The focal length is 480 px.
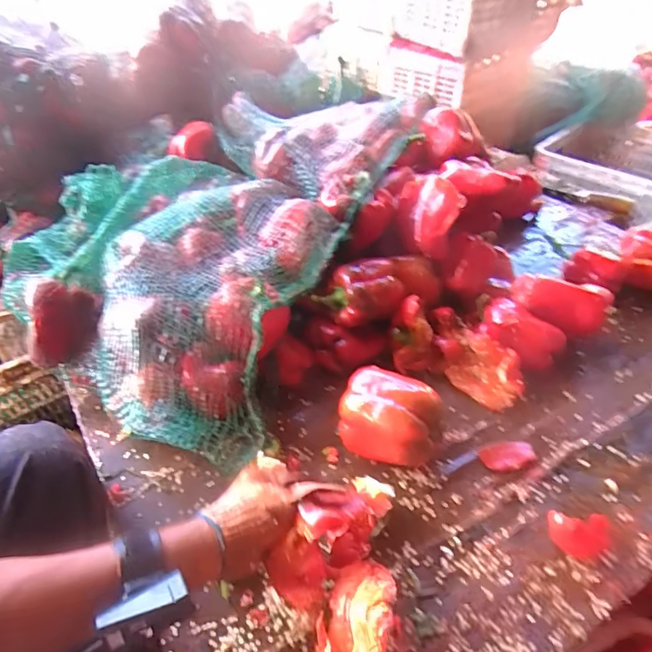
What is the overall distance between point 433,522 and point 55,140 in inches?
38.64

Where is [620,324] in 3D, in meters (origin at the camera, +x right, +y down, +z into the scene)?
(0.442, 0.002, 0.776)

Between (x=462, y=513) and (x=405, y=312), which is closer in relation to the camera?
(x=462, y=513)

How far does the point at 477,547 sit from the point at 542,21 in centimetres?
143.1

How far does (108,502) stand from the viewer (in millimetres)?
541

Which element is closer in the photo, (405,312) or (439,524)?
(439,524)

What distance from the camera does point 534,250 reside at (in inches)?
37.33

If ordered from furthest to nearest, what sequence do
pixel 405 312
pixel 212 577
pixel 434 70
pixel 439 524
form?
pixel 434 70 > pixel 405 312 > pixel 439 524 > pixel 212 577

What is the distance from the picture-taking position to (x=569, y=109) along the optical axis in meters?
1.70

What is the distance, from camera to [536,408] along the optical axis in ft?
2.14

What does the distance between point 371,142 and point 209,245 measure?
338 millimetres

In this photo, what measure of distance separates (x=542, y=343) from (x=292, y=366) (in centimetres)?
33.9

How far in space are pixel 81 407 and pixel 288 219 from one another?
0.39m

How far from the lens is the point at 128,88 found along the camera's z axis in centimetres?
112.2

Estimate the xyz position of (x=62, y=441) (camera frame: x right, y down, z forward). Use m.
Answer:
(-0.273, 0.120, 0.458)

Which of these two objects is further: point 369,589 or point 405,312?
point 405,312

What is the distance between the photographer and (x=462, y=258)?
28.52 inches

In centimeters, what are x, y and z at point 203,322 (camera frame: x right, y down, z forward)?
(-15.3, -0.2, 57.1)

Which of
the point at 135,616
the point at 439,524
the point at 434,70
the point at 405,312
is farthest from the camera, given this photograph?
the point at 434,70

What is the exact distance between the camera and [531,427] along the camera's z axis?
2.056 ft

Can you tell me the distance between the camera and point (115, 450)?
1.940 feet

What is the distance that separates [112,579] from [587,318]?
66.3 centimetres

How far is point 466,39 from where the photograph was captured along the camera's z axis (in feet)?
4.40
